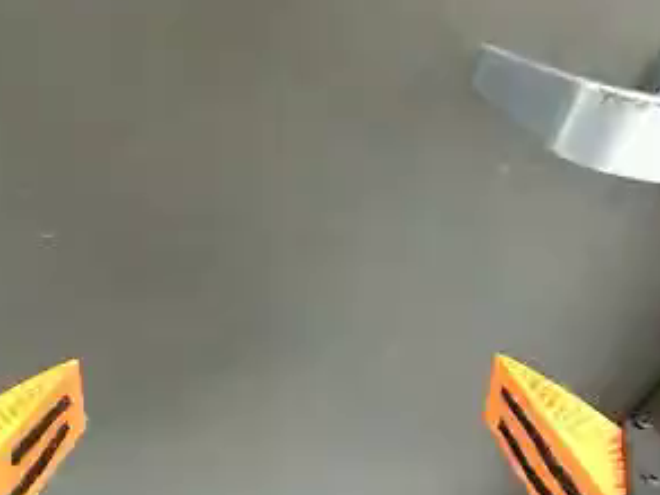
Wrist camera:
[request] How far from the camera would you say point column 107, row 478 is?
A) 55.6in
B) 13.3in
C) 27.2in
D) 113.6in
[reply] B
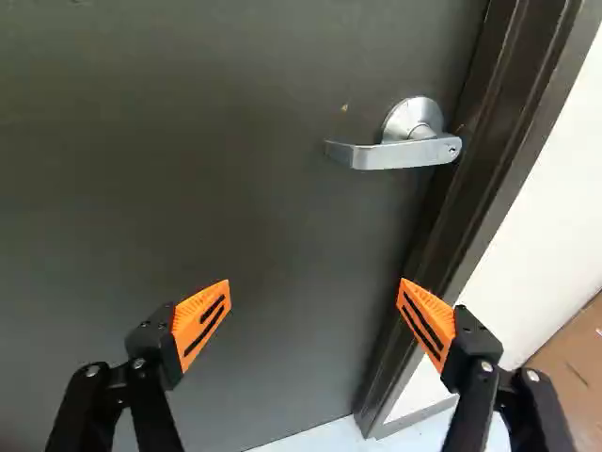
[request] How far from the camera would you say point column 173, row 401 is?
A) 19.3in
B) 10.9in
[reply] A
